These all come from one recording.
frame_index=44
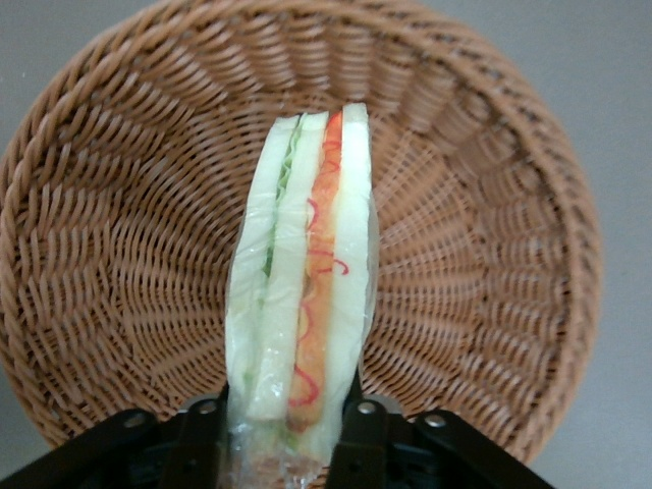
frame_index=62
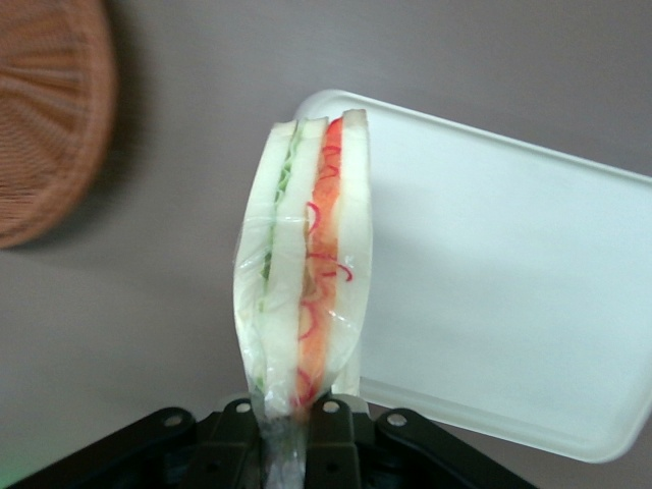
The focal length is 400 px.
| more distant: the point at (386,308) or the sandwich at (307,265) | The point at (386,308) |
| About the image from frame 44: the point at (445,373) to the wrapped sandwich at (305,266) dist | 145mm |
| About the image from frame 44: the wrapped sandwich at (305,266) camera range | 140mm |
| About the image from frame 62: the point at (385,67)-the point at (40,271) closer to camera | The point at (385,67) |
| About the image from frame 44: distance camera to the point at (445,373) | 239mm |
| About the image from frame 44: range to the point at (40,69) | 215mm |
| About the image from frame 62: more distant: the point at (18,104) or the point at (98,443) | The point at (18,104) |
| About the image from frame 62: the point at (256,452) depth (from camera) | 105mm |
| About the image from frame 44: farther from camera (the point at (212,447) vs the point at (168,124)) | The point at (168,124) |
